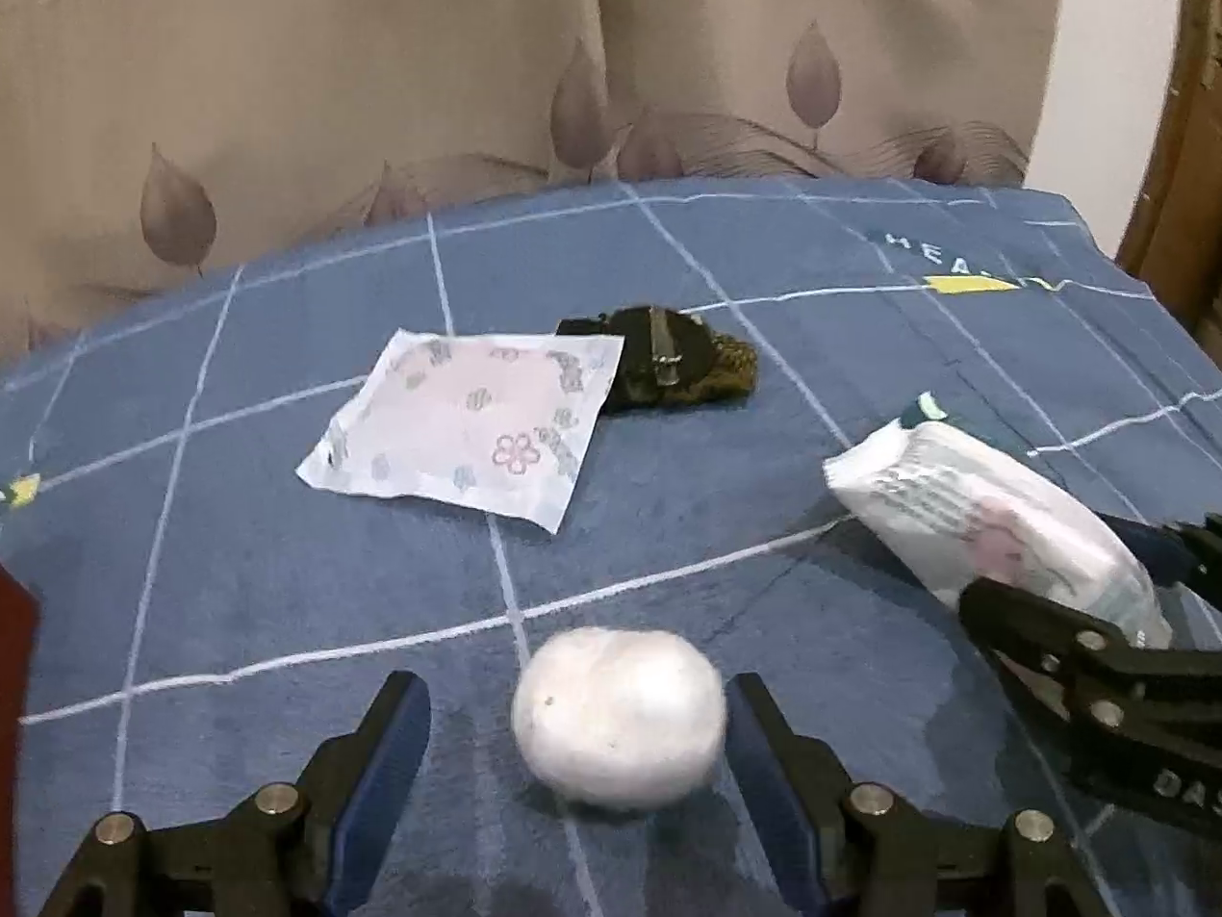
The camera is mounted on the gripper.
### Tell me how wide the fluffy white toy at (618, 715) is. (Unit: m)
To grasp the fluffy white toy at (618, 715), the gripper must open about 0.041 m.

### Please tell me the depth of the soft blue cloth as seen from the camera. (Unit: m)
The soft blue cloth appears at a camera distance of 0.156 m.

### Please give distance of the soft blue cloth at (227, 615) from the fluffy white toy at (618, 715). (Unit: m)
The real-world distance between the soft blue cloth at (227, 615) and the fluffy white toy at (618, 715) is approximately 0.125 m.

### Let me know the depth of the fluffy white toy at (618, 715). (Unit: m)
The fluffy white toy at (618, 715) sits 0.103 m from the camera.

